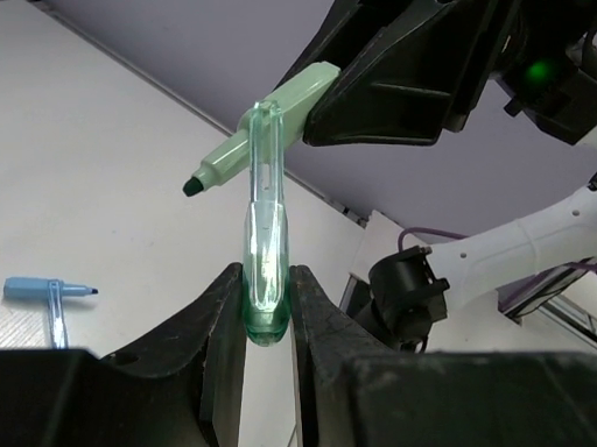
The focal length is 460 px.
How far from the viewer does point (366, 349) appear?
3.04 inches

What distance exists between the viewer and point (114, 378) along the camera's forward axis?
3.5 cm

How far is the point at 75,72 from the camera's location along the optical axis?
67.9 centimetres

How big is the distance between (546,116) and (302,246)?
0.413m

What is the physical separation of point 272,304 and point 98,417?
0.091m

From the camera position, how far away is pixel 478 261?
482 mm

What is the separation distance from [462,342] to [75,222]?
1.839 ft

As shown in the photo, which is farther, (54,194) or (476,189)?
(476,189)

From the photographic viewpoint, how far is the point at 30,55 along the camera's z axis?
65.6 cm

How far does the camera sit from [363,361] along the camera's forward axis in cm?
3.4

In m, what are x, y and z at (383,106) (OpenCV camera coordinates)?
(0.035, -0.049, 0.191)

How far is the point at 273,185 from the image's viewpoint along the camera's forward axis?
0.141 m

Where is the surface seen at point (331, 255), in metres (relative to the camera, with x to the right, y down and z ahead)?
(0.049, 0.048, 0.685)

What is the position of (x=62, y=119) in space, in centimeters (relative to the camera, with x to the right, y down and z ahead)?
(-31.6, -14.0, 59.8)

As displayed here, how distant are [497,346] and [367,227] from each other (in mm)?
278

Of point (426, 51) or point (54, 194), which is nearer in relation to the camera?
point (426, 51)

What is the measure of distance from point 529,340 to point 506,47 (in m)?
0.669

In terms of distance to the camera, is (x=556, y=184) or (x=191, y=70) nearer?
(x=556, y=184)

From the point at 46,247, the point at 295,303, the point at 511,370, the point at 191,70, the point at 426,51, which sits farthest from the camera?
the point at 191,70

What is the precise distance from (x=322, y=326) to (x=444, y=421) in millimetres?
61

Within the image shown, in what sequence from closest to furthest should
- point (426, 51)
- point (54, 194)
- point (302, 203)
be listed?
point (426, 51) < point (54, 194) < point (302, 203)

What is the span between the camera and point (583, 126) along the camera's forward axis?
12.24 inches

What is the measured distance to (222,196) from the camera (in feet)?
2.141
